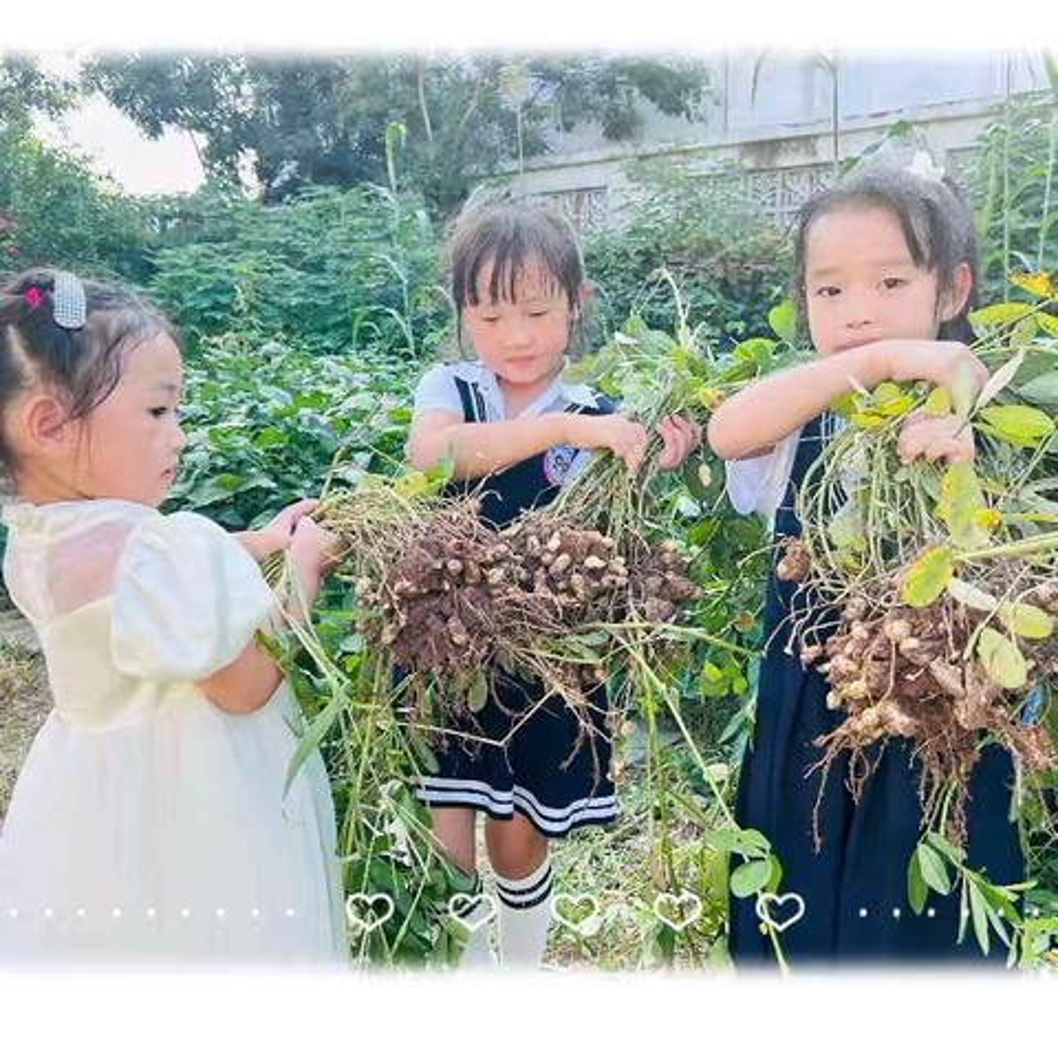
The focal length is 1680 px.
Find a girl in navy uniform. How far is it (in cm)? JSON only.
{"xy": [770, 446], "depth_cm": 201.0}
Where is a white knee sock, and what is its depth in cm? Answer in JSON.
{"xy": [525, 915], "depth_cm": 232.3}
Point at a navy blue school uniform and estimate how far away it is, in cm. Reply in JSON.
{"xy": [849, 827], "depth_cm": 199.3}
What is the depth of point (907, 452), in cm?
183.9
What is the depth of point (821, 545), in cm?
192.6
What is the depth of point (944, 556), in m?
1.74
